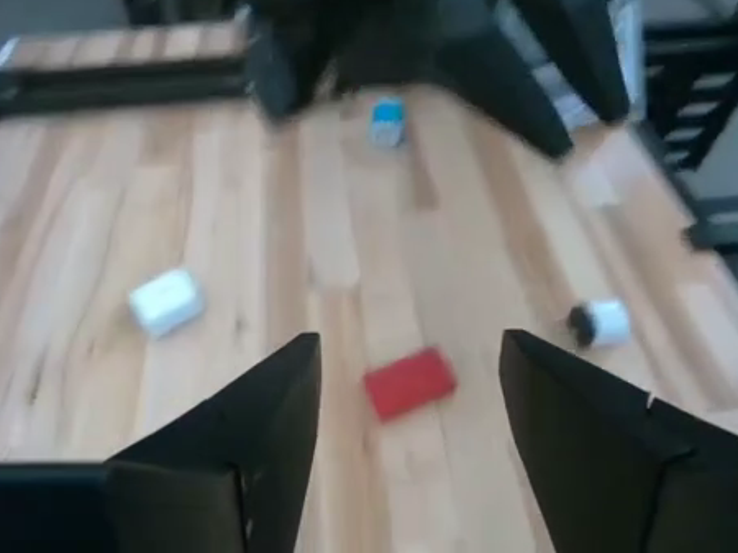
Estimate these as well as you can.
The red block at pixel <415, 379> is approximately 0.036 m in width.
